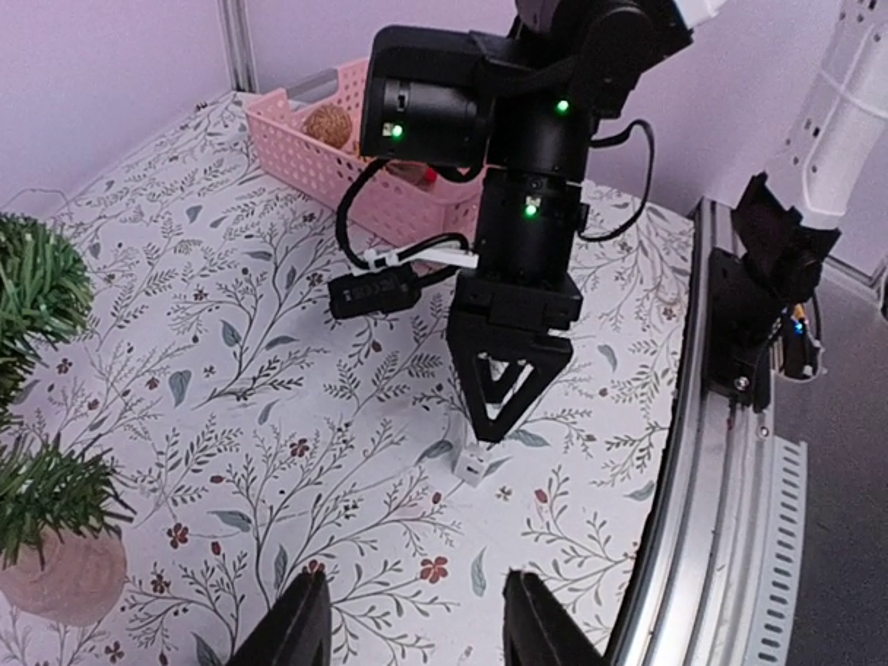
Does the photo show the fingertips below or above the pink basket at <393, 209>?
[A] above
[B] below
[B]
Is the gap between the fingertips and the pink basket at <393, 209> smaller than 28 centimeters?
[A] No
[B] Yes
[A]
